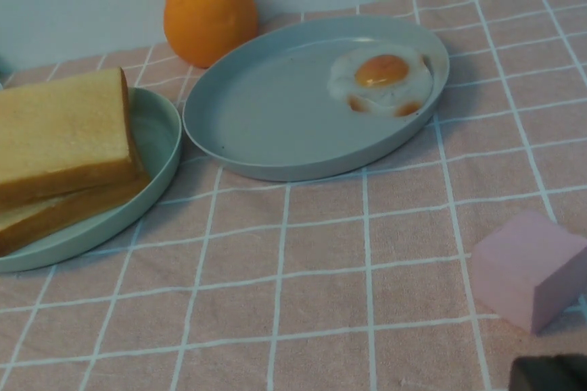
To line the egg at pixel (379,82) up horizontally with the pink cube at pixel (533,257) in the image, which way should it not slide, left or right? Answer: left
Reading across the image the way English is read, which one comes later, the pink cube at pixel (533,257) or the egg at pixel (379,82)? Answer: the pink cube
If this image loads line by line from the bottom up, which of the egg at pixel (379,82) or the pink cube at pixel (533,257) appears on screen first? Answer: the pink cube
